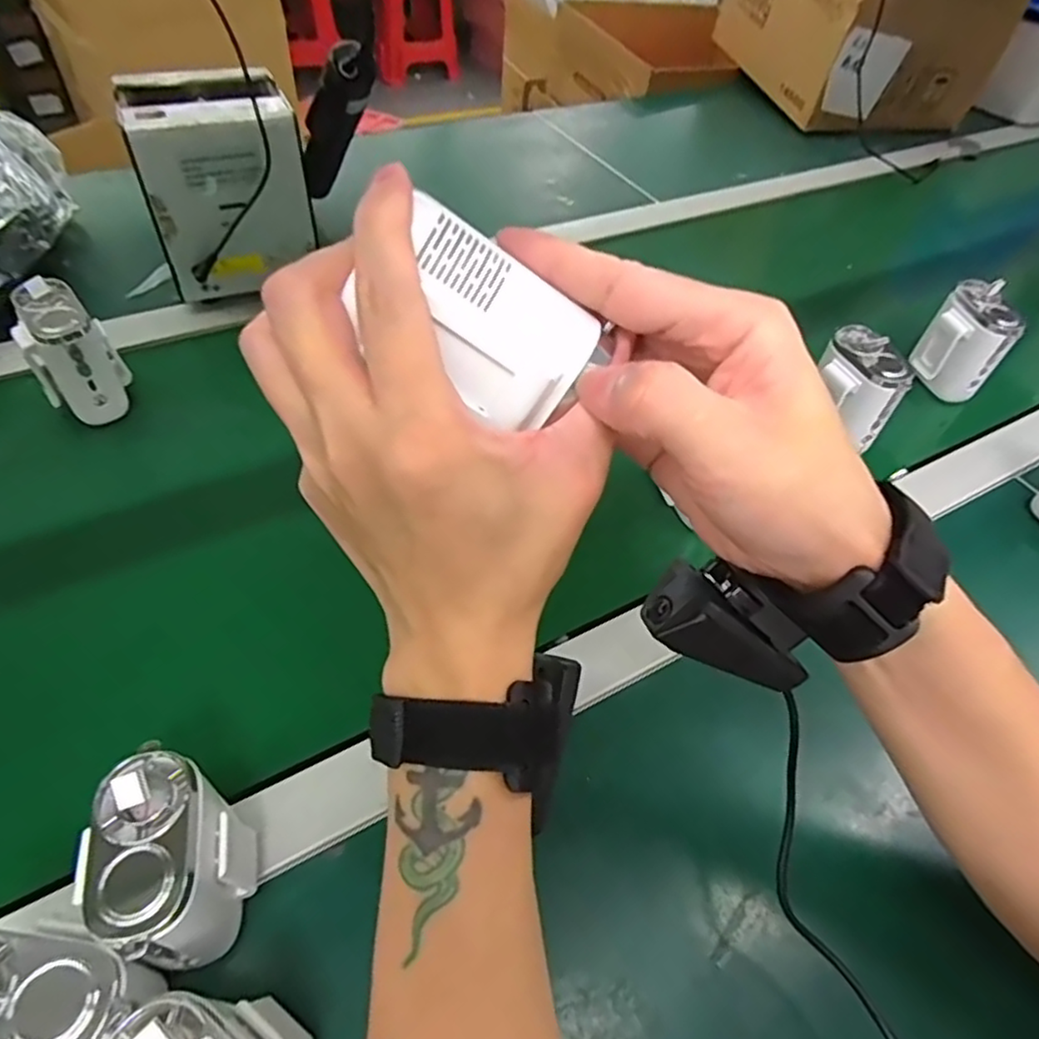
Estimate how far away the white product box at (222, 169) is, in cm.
57.7
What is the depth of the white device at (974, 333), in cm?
58.8
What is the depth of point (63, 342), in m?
0.456
